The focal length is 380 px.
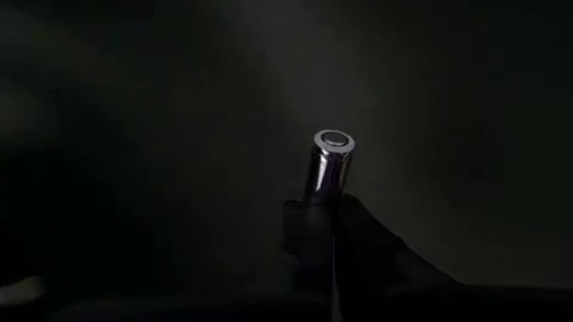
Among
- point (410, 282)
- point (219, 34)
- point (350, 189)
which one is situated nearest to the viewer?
point (410, 282)

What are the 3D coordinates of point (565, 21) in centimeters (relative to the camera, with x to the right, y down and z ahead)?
(18.6, -9.3, 24.6)

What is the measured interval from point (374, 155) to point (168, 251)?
0.762 feet

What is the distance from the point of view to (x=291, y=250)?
0.074 metres

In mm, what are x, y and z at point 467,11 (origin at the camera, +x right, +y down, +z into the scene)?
(131, -109, 269)

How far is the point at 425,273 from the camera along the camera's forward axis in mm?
64

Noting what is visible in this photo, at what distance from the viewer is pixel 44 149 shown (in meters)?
0.458

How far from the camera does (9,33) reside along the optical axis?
0.477 meters

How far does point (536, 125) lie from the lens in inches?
10.09

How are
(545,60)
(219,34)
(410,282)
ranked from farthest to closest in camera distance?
(219,34), (545,60), (410,282)

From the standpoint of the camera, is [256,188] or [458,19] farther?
[256,188]

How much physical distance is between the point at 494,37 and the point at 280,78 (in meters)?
0.168

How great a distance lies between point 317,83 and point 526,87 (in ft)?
0.500

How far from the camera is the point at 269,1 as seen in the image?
0.331 meters

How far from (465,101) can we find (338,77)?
3.89 inches

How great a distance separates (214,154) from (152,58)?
12.4cm

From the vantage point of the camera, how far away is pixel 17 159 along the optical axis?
478 mm

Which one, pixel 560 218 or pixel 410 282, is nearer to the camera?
pixel 410 282

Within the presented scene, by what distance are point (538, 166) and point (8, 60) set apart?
0.593 metres

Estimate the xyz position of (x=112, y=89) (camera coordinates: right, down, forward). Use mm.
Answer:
(-191, -78, 410)

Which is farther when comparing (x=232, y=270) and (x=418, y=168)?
(x=232, y=270)

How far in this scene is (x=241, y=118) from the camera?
0.348 m

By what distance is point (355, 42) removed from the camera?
0.302 metres
